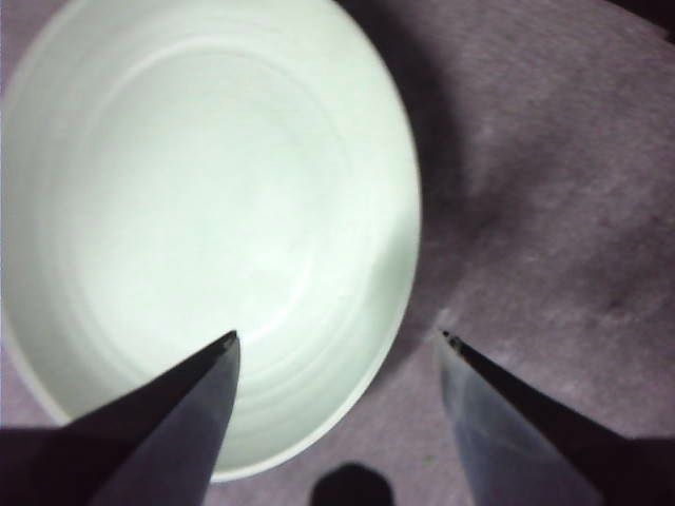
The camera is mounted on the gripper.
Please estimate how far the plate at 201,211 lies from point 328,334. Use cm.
7.7

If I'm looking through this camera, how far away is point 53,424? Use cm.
24.4

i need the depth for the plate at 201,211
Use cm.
20.4

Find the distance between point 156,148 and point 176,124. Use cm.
1.4

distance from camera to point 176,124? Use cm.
20.7

